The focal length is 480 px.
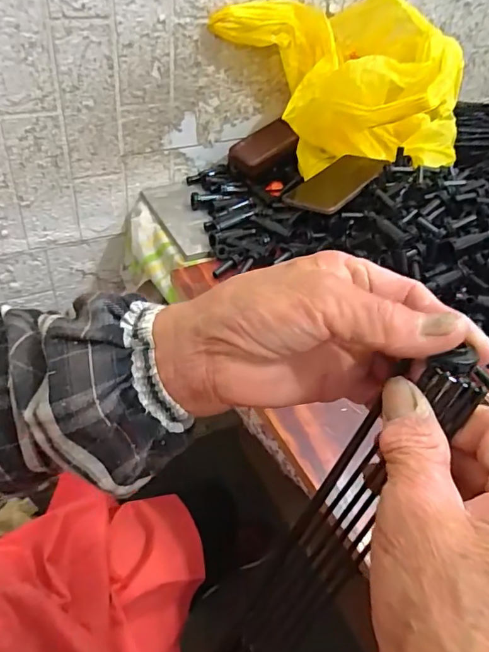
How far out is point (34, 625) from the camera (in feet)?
1.246

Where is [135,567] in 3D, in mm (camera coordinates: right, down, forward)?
(-119, 261, 524)

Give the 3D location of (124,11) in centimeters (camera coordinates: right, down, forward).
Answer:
(-14.9, -39.1, 58.2)

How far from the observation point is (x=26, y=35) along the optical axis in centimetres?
55.7

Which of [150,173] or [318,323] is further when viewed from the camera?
[150,173]

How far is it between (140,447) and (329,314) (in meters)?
0.116

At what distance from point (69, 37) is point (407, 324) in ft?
1.947

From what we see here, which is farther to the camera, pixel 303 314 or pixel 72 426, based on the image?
pixel 72 426

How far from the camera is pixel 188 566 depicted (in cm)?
54.5

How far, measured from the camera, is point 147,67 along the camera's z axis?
0.641 metres

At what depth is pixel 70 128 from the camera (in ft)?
2.130

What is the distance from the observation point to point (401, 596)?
0.157 m

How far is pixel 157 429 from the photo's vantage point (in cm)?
24.3

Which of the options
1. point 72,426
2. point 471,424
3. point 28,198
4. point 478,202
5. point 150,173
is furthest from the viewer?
point 150,173

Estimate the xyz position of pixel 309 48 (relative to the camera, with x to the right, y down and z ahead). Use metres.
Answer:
(0.090, -0.391, 0.673)

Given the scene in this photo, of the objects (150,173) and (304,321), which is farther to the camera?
(150,173)

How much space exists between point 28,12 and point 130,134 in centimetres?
19.0

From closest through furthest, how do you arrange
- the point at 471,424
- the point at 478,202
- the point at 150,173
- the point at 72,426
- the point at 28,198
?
1. the point at 471,424
2. the point at 72,426
3. the point at 478,202
4. the point at 28,198
5. the point at 150,173

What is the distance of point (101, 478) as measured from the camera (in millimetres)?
251

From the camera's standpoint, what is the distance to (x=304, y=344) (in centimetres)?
20.9

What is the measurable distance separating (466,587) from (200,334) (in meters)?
0.135

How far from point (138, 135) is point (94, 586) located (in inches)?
22.79

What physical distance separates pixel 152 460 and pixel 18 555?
323 millimetres
